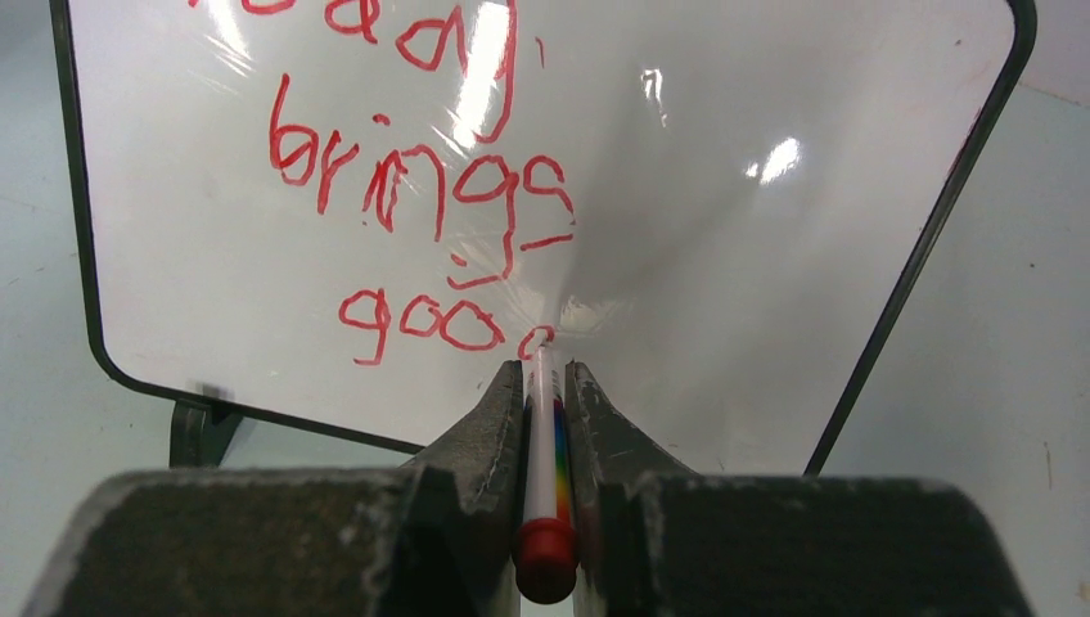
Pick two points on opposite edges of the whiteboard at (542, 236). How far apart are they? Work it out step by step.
Actual size ≈ 30.4 cm
Opposite edges: (82, 236), (932, 236)
Size in the image = 932 − 82 = 850 px
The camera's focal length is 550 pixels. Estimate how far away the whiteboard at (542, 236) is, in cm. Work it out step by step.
Depth = focal length × actual size ÷ size in the image = 550 × 30.4 ÷ 850 = 19.7 cm
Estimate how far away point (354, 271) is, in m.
0.203
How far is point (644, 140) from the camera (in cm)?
17.9
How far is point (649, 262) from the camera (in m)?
0.193
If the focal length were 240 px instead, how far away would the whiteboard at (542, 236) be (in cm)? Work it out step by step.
Depth = focal length × actual size ÷ size in the image = 240 × 30.4 ÷ 850 = 8.6 cm
